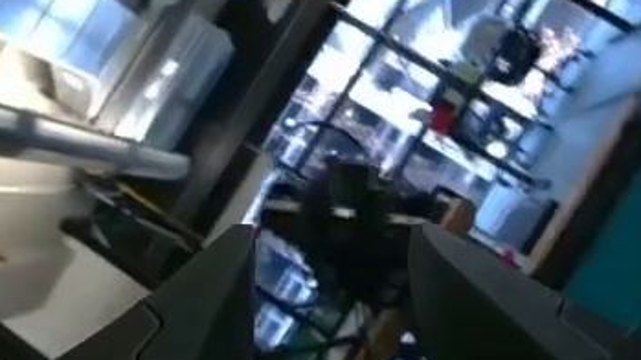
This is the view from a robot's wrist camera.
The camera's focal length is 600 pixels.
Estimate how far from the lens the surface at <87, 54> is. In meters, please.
3.698
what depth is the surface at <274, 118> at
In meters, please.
5.160
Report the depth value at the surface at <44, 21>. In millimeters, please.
3248
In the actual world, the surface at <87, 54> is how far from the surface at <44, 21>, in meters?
0.465
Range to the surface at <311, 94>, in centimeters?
512.9
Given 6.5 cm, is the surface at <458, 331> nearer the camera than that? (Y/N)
N
